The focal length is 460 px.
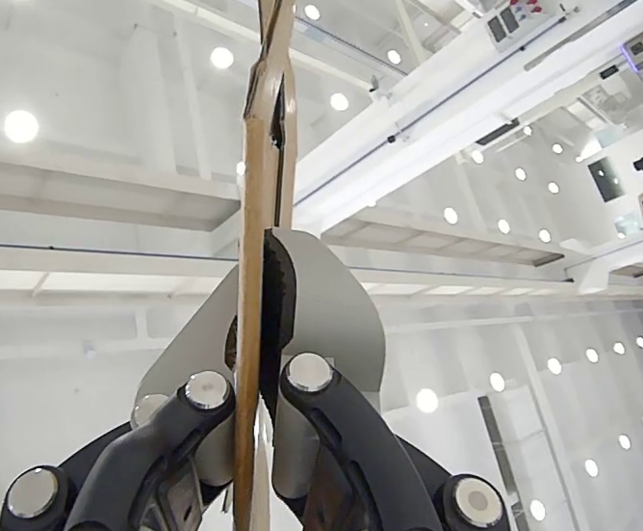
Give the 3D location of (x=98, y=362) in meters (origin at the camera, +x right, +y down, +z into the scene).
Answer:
(-1.723, 0.758, 3.380)

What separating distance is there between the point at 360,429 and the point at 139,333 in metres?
3.882

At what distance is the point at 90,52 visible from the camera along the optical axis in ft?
12.552

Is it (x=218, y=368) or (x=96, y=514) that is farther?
(x=218, y=368)

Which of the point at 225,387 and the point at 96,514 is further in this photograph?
the point at 225,387

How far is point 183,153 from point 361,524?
4.392 meters

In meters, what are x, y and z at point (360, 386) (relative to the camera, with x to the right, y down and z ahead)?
(0.007, 0.026, 0.099)

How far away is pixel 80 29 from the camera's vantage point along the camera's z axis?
12.563 ft

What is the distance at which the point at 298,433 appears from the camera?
0.087 meters

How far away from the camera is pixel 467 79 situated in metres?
3.508

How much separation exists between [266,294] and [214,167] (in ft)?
14.349

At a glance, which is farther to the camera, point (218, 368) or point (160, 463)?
point (218, 368)

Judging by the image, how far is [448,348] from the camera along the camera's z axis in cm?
527.1

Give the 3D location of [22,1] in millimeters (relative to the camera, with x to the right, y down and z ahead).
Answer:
(-2549, -2238, 3574)

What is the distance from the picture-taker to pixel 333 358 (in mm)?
100

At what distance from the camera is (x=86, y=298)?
11.453 feet

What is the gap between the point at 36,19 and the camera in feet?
11.840

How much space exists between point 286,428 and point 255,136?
0.205ft

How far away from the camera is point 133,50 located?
4.118 m

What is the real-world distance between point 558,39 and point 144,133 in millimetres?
3347

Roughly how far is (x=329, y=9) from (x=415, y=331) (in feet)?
12.337
